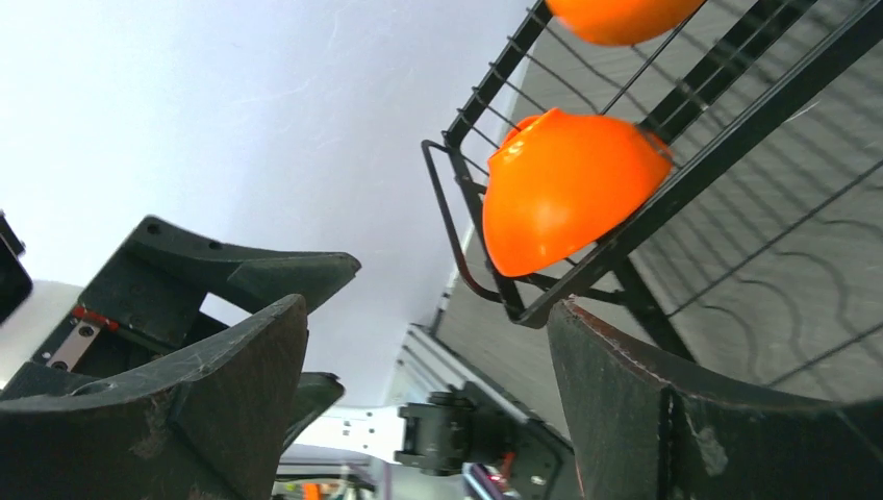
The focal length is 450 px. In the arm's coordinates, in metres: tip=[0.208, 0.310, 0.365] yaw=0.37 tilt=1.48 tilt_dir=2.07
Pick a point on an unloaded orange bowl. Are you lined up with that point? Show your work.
Unloaded orange bowl: pixel (578, 166)
Going straight down, the gripper lands at: (816, 420)
Offset right in the image ≈ 0.021 m (measured in the arm's xy plane; from this camera angle, the point appears left of the landing spot)
Offset up in the image ≈ 0.085 m
Image right, in the arm's axes = (cos(yaw), sin(yaw)) = (cos(0.37), sin(0.37)) = (0.932, 0.362)
Image up, in the arm's axes = (-sin(yaw), cos(yaw)) = (-0.362, 0.932)
Move = offset right * image right + offset up * image up = 0.021 * (0.932, 0.362) + 0.085 * (-0.362, 0.932) = (-0.011, 0.087) m
New position = tip + move = (0.208, 0.310) + (-0.011, 0.087) = (0.197, 0.397) m
Length of the move = sqrt((-0.011)^2 + 0.087^2) = 0.088 m
Lined up (within 0.02 m)? 0.088 >= 0.02, so no
